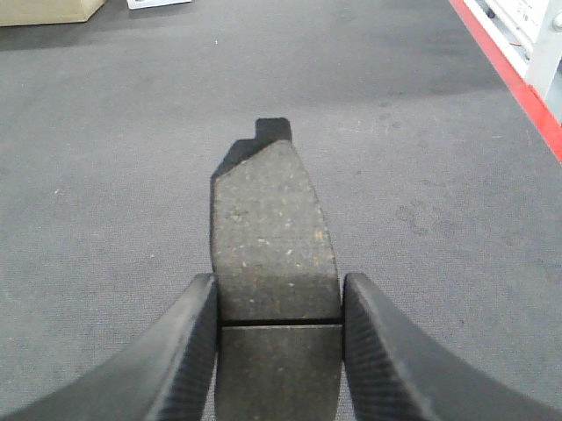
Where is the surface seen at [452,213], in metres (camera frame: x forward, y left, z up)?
(0.466, -0.184, -0.019)

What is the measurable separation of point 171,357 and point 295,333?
4.9cm

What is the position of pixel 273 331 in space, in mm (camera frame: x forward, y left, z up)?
(118, 2, -37)

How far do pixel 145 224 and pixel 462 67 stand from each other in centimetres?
52.6

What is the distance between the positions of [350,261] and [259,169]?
320 millimetres

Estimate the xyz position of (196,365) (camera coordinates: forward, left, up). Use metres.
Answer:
(0.091, 0.017, -0.035)

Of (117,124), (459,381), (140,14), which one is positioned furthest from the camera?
(140,14)

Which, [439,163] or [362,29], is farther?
[362,29]

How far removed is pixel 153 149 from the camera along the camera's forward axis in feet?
1.96

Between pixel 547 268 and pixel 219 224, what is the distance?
395mm

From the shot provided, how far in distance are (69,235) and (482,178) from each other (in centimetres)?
47.2

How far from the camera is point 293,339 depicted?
0.389 ft

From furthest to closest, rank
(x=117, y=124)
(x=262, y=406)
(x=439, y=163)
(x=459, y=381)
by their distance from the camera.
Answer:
(x=117, y=124)
(x=439, y=163)
(x=262, y=406)
(x=459, y=381)

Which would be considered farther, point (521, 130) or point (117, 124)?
point (117, 124)

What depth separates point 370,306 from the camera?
0.10 m

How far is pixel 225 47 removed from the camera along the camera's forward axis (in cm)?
80.3

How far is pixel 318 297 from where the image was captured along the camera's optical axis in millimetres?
119

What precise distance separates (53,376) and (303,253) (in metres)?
0.35

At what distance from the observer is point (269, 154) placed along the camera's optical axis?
0.431ft

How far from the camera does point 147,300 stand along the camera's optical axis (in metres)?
0.42

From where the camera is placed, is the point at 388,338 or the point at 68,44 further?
the point at 68,44

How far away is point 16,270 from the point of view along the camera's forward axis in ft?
1.51

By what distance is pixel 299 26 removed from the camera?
0.84 meters
